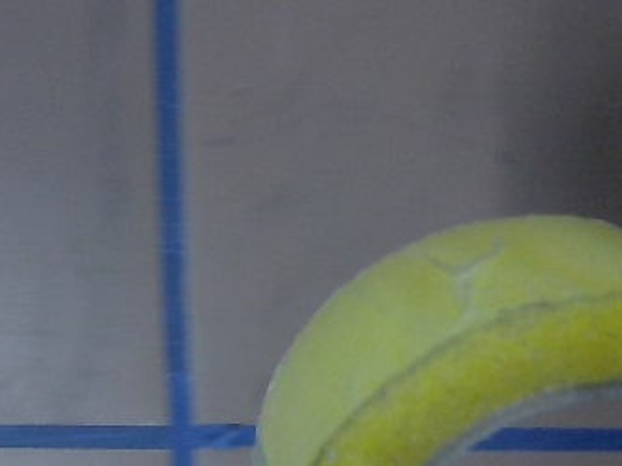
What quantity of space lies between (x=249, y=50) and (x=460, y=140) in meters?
0.090

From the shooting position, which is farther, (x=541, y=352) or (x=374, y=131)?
(x=374, y=131)

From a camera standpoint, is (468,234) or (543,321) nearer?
(543,321)

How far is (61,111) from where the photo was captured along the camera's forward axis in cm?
32.9

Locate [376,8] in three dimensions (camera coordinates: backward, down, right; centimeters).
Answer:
(-33.4, -8.6, 2.5)

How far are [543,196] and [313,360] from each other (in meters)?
0.218

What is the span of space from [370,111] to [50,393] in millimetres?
172

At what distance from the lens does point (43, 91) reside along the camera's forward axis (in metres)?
0.327

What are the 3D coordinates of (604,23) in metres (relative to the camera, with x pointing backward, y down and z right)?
(-0.340, -0.080, 0.112)

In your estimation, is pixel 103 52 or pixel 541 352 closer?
pixel 541 352

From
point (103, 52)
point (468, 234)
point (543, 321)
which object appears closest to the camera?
point (543, 321)

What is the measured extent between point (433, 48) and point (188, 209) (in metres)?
0.113

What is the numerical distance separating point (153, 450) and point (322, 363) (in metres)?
0.221

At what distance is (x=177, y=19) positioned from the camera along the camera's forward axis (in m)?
0.328

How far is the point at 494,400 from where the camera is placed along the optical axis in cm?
12.6

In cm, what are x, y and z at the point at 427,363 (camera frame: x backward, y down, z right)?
(-12.4, 1.9, 1.7)

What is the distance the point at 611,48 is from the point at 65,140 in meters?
0.214

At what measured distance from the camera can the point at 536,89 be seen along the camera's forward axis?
13.45 inches

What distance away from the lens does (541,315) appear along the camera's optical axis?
0.406ft

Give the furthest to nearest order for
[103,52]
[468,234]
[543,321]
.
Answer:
[103,52] → [468,234] → [543,321]

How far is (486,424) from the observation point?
0.421 feet

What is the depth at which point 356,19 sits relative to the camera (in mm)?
333

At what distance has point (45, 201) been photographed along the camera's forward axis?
1.090ft
